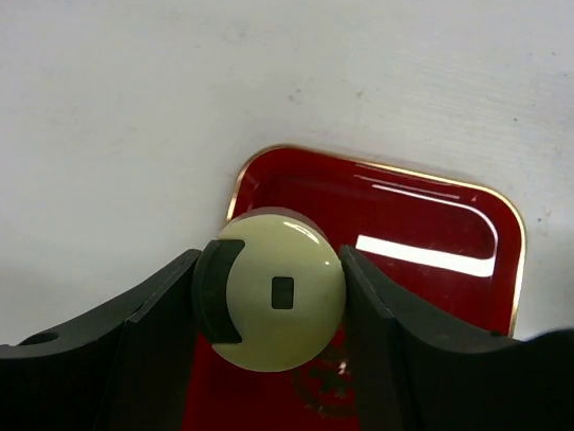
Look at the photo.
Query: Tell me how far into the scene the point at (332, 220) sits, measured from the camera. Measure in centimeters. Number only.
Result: 25.6
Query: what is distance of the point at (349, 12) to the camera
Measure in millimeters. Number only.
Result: 283
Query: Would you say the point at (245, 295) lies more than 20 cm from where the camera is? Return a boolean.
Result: False
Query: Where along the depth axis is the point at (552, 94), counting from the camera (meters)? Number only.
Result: 0.262
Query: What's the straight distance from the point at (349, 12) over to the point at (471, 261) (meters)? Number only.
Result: 0.184
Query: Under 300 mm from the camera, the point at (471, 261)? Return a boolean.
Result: True
